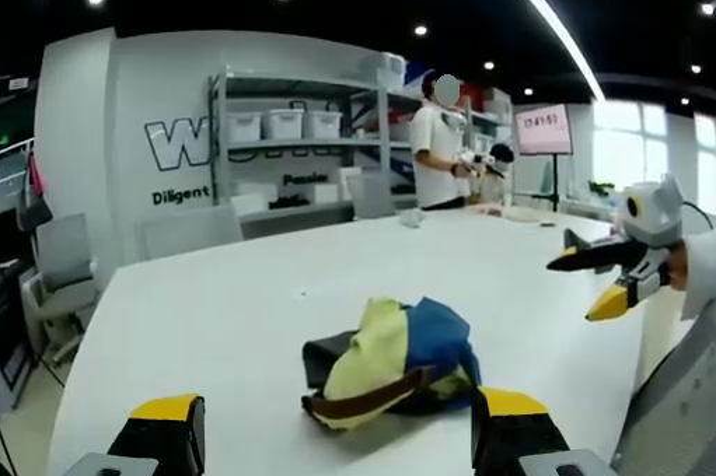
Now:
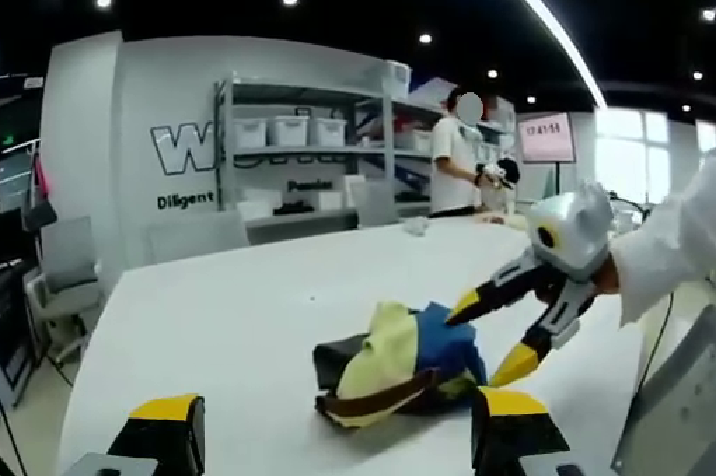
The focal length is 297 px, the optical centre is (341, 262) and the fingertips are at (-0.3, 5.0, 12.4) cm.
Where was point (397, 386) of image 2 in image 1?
[387, 386]
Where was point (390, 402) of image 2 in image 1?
[379, 403]
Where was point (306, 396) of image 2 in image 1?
[294, 396]
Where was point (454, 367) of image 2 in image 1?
[446, 365]
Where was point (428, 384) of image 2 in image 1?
[418, 383]
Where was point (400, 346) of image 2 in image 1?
[389, 344]
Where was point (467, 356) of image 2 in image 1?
[460, 353]
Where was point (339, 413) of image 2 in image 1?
[326, 415]
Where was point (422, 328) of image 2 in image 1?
[412, 325]
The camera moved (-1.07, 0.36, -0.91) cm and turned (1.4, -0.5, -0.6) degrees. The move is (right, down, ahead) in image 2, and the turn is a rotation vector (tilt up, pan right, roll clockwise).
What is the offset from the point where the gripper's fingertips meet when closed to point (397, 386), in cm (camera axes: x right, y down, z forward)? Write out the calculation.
Same point in image 1: (387, 386)
Lens distortion: too large to triangulate
Depth ~ 25.0 cm
Right of the camera ~ 5.1 cm
Down from the camera ~ 11.3 cm
Offset = (right, down, depth) - fingertips = (5.1, 11.3, 25.0) - (-0.3, 5.0, 12.4) = (5.4, 6.3, 12.6) cm
If I closed now, would that point be between the fingertips? no
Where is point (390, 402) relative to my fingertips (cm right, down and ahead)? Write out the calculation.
Same point in image 1: (379, 403)
Lens distortion: too large to triangulate
Depth ~ 24.6 cm
Right of the camera ~ 4.4 cm
Down from the camera ~ 12.7 cm
Offset = (right, down, depth) - fingertips = (4.4, 12.7, 24.6) - (-0.3, 5.0, 12.4) = (4.7, 7.7, 12.2) cm
If I closed now, would that point be between the fingertips? no
